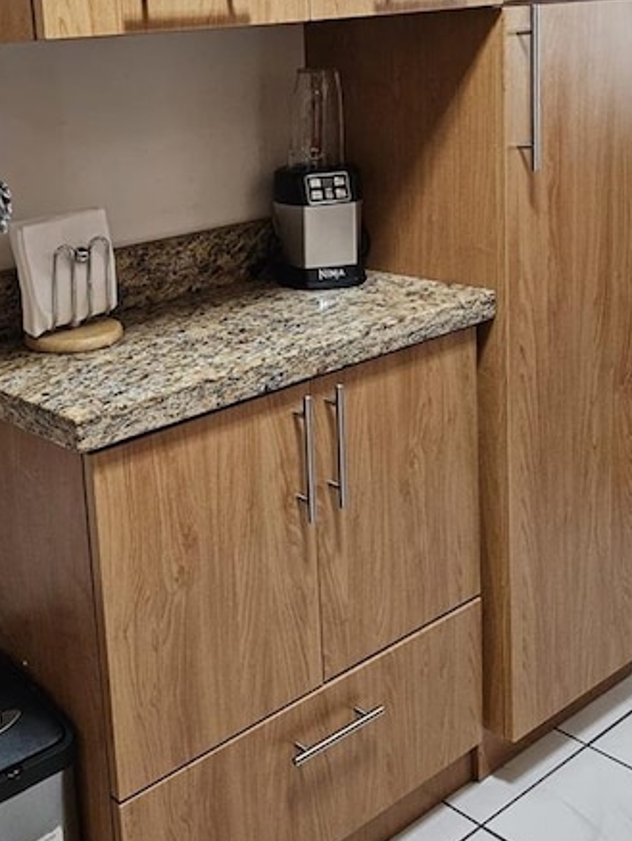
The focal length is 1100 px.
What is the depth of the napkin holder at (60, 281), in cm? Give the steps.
Edge pixels: (60, 216), (79, 354)
Actual size ≈ 21.0 cm
Apparent size = √((79 - 60)² + (354 - 216)²) = 139 px
Depth = focal length · actual size / apparent size = 1100 · 21.0 / 139 = 166.2 cm
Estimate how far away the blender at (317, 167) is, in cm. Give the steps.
Edge pixels: (307, 70), (322, 291)
Actual size ≈ 38.5 cm
Apparent size = √((322 - 307)² + (291 - 70)²) = 222 px
Depth = focal length · actual size / apparent size = 1100 · 38.5 / 222 = 190.8 cm
